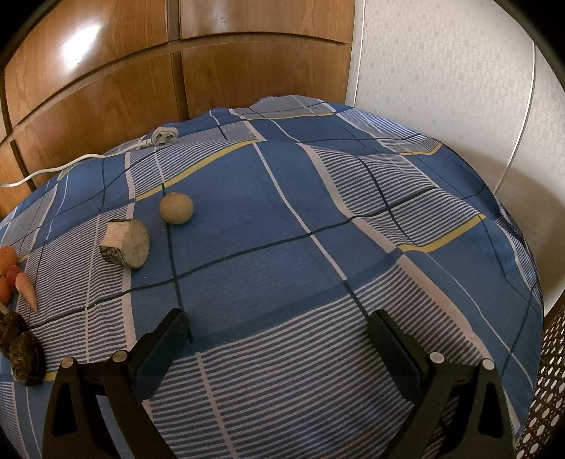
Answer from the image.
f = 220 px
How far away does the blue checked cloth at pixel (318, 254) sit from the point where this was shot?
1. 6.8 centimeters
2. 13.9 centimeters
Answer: 2. 13.9 centimeters
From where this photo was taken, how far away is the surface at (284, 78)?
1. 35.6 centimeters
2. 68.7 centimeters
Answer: 1. 35.6 centimeters
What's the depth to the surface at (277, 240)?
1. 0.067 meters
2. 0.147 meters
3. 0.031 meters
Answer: 2. 0.147 meters
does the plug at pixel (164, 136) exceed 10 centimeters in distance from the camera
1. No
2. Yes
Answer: 2. Yes
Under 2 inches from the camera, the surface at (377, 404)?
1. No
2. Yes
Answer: 1. No
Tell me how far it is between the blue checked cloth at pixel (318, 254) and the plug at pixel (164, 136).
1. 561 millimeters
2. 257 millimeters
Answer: 2. 257 millimeters
